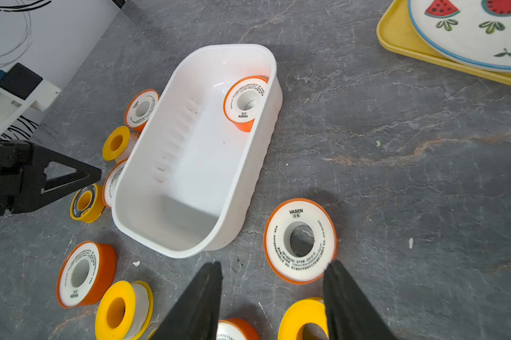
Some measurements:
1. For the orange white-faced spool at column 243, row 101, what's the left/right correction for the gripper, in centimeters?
left 4.0 centimeters
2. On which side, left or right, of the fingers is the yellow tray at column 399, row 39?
right
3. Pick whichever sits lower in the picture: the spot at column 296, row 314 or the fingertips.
the spot at column 296, row 314
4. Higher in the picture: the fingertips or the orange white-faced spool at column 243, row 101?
the orange white-faced spool at column 243, row 101
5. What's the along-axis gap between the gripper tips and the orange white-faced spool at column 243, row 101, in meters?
0.255 meters
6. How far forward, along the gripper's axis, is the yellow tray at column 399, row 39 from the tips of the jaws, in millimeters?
260 millimeters
